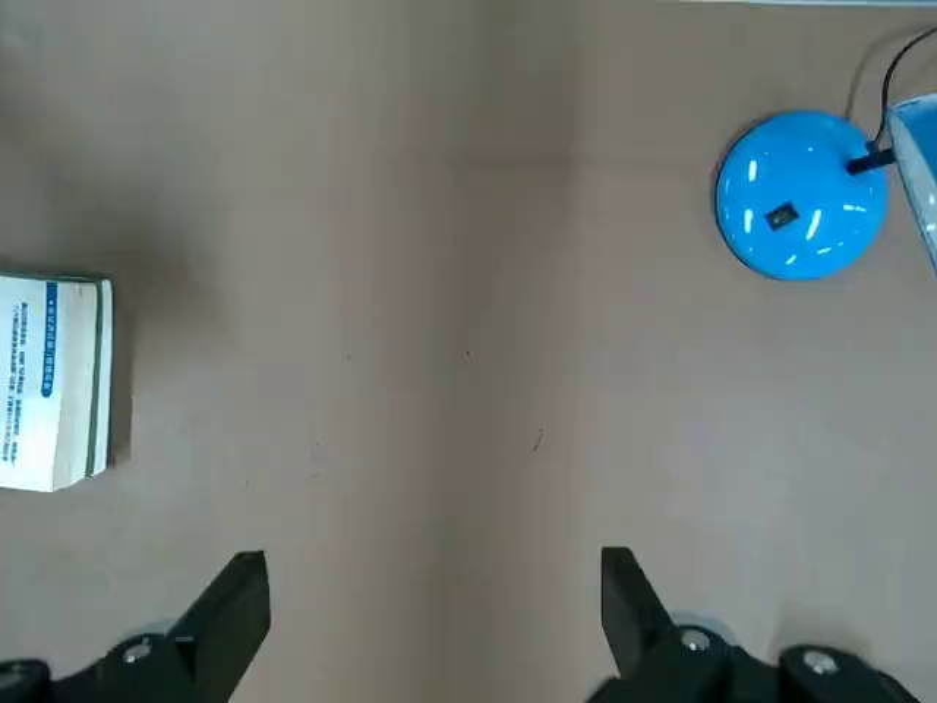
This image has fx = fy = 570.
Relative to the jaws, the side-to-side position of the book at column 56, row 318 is 32 centimetres to the left.
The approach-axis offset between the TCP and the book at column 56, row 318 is 29 centimetres.
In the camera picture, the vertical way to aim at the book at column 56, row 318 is up.
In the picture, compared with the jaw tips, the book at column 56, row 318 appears higher.
